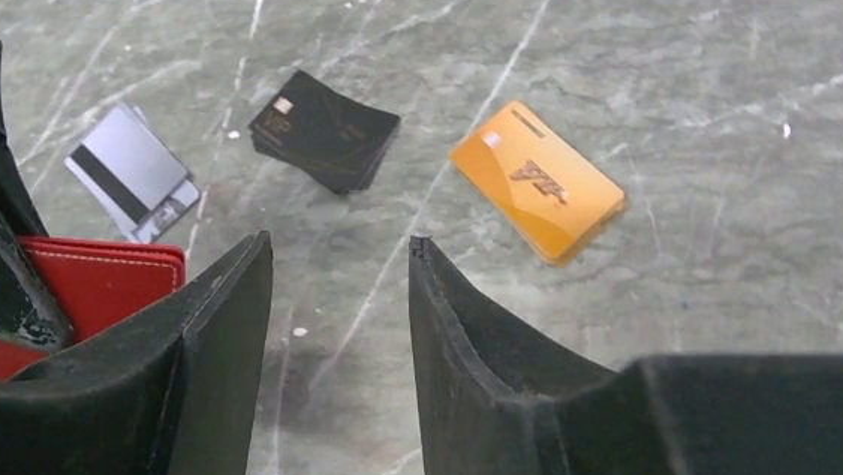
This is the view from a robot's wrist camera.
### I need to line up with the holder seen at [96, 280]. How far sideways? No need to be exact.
left: 9 centimetres

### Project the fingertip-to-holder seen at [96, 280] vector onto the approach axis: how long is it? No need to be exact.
4 centimetres

